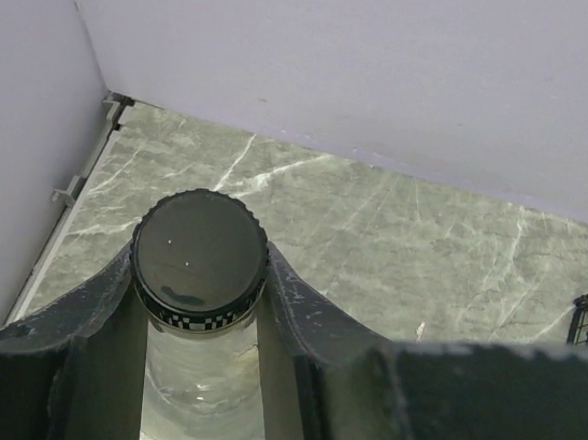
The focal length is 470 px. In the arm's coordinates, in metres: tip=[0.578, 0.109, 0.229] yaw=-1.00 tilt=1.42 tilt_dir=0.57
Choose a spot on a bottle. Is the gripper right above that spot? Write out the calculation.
Bottle: pixel (200, 243)
Where the gripper would land: (209, 249)
Offset right in the image ≈ 0.000 m
Offset up in the image ≈ -0.013 m
Image right, in the arm's axes = (cos(yaw), sin(yaw)) = (cos(-1.00), sin(-1.00)) = (0.540, -0.841)
Image up, in the arm's axes = (-sin(yaw), cos(yaw)) = (0.841, 0.540)
Move = offset right × image right + offset up × image up = 0.000 × (0.540, -0.841) + (-0.013) × (0.841, 0.540) = (-0.011, -0.007) m
Target = tip + move = (0.578, 0.109) + (-0.011, -0.007) = (0.567, 0.102) m
Distance to move = √((-0.011)² + (-0.007)²) = 0.013 m
Lined up (within 0.02 m)? 0.013 < 0.02, so yes
